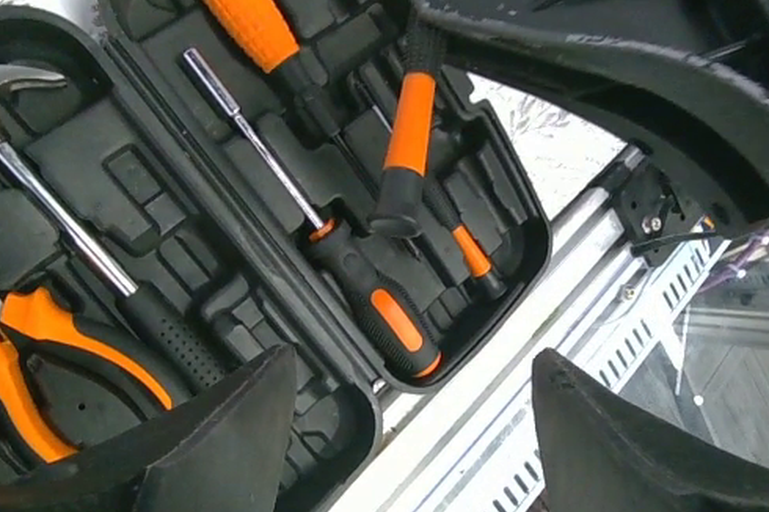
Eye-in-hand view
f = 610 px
### fingertips to the case, forward component along the gripper's axis only (m)?
Roughly 0.128 meters ahead of the tips.

### fingertips to the orange-handled screwdriver at [402, 182], forward component along the gripper's axis only (m)?
Roughly 0.047 meters ahead of the tips.

### fingertips to the black-and-orange screwdriver at [385, 313], forward component along the gripper's axis only (m)?
Roughly 0.106 meters ahead of the tips.

### If you want to line up with the black-and-orange screwdriver at [385, 313], is it a left or a right move?
Hmm, left.

### left or right for the case
Left, as far as I can tell.

